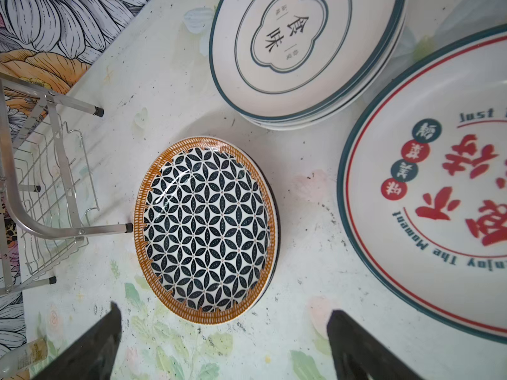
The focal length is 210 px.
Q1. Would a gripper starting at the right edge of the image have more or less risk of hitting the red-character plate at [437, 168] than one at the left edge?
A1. More.

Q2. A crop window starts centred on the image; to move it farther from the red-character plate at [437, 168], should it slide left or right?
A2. Left.

